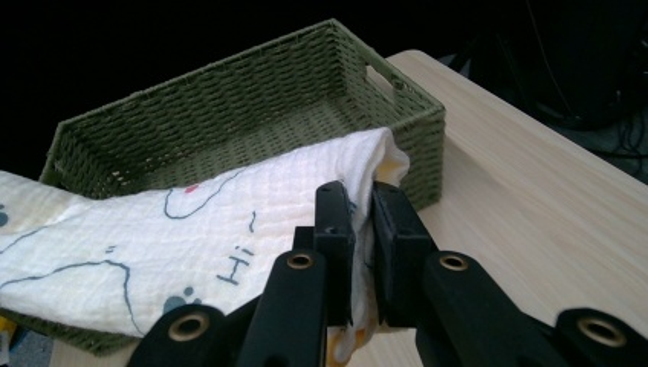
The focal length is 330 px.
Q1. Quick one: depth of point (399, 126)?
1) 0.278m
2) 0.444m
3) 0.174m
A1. 1

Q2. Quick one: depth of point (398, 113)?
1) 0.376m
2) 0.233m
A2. 1

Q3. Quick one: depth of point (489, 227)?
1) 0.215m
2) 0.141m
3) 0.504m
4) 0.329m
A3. 4

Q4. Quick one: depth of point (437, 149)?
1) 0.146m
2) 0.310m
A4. 2

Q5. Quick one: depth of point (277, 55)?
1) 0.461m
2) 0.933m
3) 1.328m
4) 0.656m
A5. 1

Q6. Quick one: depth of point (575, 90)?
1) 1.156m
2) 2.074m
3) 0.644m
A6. 1

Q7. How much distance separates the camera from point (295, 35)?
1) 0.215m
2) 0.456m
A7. 2

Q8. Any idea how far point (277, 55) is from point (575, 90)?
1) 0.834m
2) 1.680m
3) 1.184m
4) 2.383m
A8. 3

